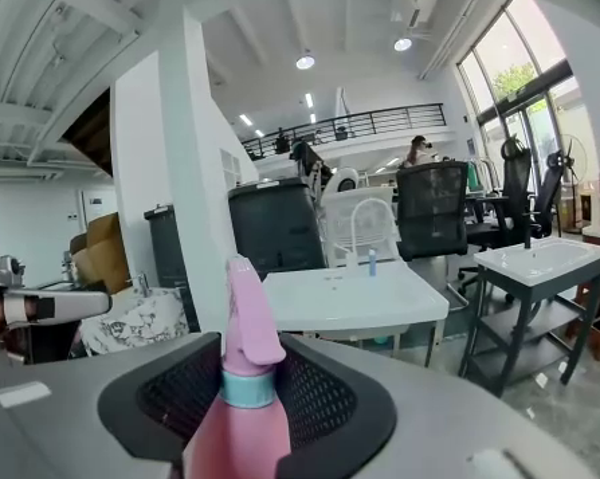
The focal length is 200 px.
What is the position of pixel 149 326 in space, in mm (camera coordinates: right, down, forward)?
(-690, 428, 744)

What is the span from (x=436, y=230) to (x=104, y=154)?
12.294ft

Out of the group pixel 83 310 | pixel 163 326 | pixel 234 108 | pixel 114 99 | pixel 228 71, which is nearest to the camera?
pixel 83 310

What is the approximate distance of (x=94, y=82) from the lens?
2.974 feet

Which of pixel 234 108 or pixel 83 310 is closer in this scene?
pixel 83 310

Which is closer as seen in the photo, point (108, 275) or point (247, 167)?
point (108, 275)

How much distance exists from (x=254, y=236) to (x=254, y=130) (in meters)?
6.236

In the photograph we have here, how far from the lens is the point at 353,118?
565.9 centimetres

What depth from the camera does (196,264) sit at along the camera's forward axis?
0.937 metres

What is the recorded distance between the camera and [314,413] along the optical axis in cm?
7.0

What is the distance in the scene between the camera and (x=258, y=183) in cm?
110.1

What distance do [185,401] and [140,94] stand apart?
2373 millimetres

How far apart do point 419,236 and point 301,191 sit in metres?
0.849

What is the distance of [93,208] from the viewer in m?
2.641

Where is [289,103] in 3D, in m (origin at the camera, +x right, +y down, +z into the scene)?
(-0.173, -4.208, 5.643)

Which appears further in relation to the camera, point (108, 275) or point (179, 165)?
point (108, 275)

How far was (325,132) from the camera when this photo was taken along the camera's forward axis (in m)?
5.908

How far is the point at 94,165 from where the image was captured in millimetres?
2387

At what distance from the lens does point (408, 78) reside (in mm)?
5081

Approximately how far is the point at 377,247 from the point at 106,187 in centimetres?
489.0

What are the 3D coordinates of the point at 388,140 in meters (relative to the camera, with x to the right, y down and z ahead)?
(2.664, -2.825, 5.544)

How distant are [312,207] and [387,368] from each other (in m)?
1.249

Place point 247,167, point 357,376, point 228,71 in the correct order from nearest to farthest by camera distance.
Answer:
1. point 357,376
2. point 247,167
3. point 228,71
